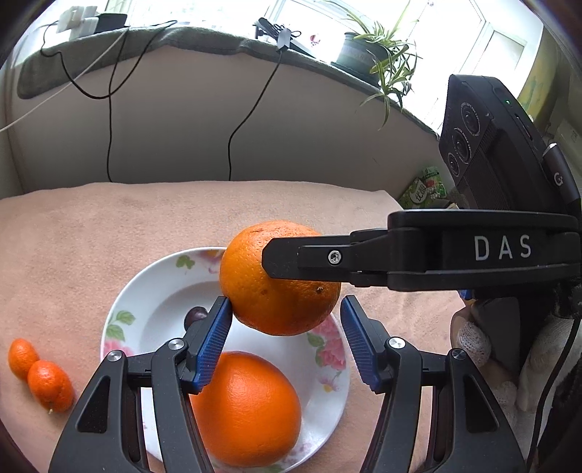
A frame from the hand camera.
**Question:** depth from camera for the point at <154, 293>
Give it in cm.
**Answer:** 14.2

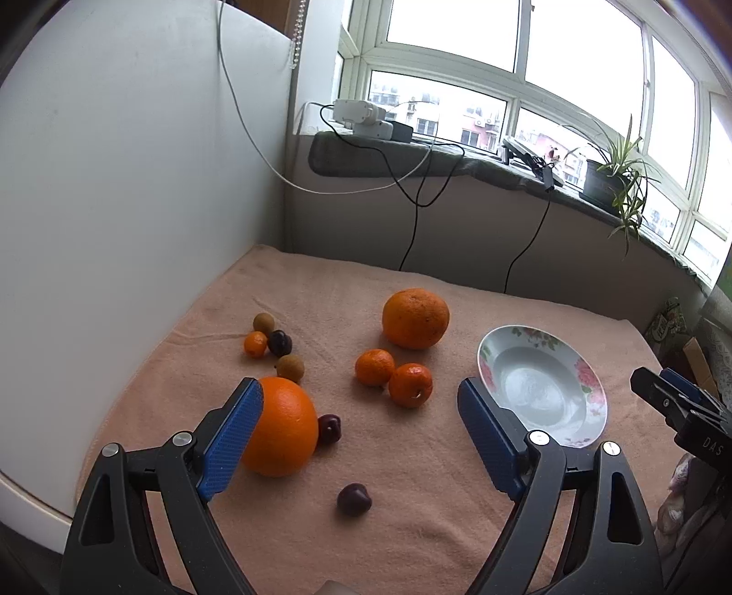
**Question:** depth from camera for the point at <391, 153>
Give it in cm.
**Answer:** 46.3

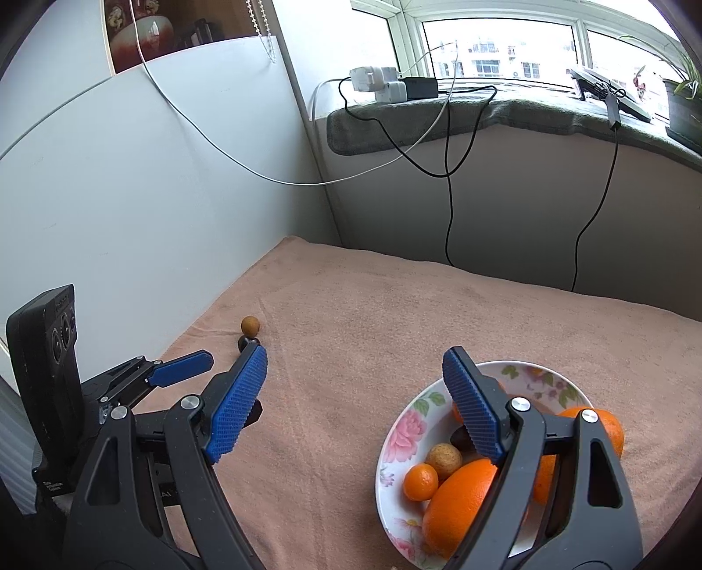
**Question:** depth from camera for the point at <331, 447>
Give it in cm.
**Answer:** 19.9

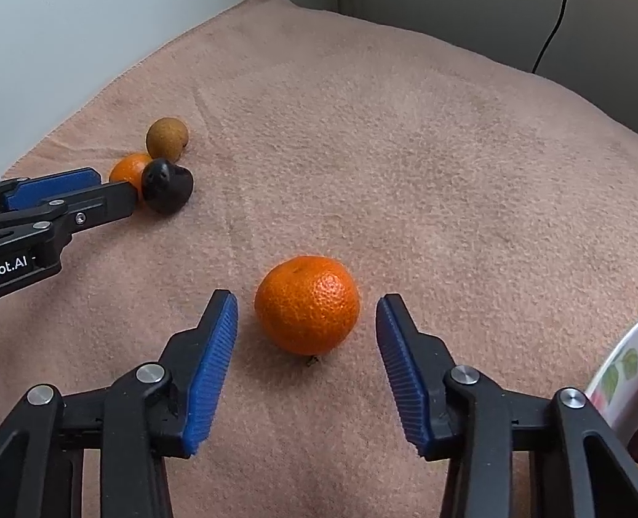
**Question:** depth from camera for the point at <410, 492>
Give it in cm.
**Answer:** 11.3

